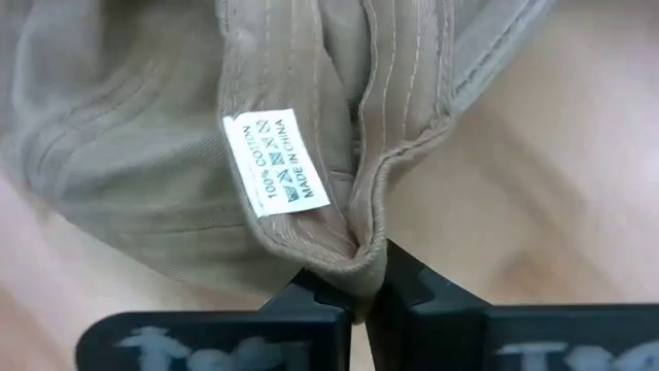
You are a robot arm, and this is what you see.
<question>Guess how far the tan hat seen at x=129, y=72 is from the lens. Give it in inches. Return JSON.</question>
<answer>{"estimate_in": 5.0}</answer>
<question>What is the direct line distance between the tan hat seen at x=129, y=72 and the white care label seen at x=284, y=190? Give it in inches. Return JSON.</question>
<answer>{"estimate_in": 3.4}</answer>
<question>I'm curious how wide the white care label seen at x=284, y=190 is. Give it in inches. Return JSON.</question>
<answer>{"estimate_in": 0.7}</answer>
